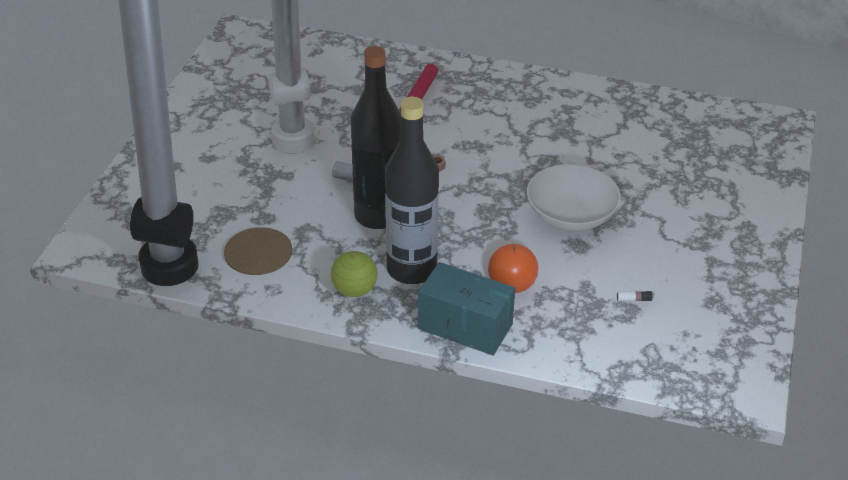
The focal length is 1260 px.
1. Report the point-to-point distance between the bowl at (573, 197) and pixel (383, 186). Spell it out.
one foot
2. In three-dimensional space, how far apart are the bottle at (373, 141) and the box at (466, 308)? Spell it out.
one foot
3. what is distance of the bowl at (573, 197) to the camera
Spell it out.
seven feet
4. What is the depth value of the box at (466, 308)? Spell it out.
six feet
